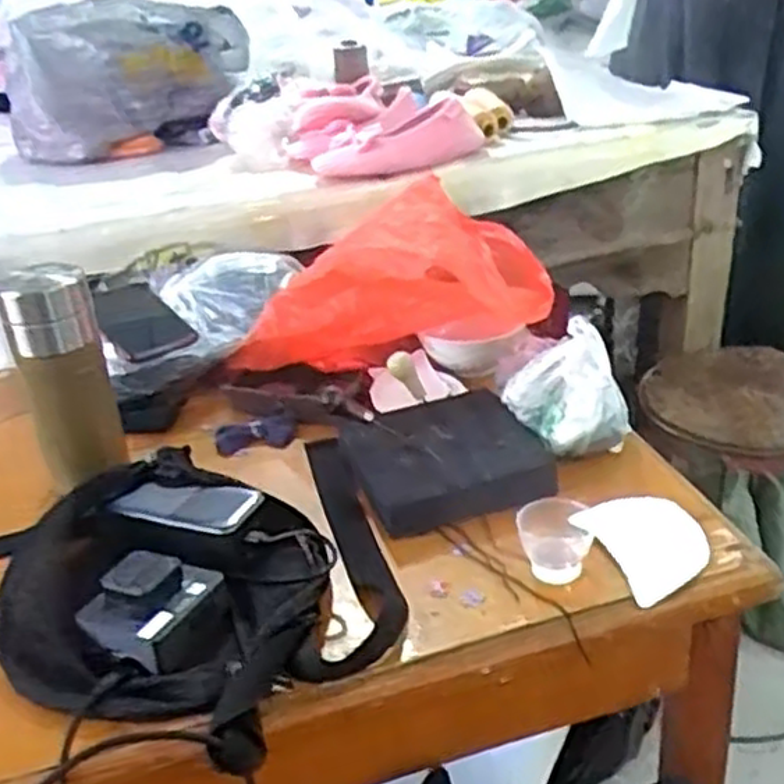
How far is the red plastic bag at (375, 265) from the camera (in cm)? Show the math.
Endpoints: (229, 366), (553, 283)
Physical size ≈ 33.3 cm
Size in the image = √((553 - 229)² + (366 - 283)²) = 334 px
Focal length ≈ 900 px
Depth = focal length · physical size / size in the image = 900 · 33.3 / 334 = 89.7 cm
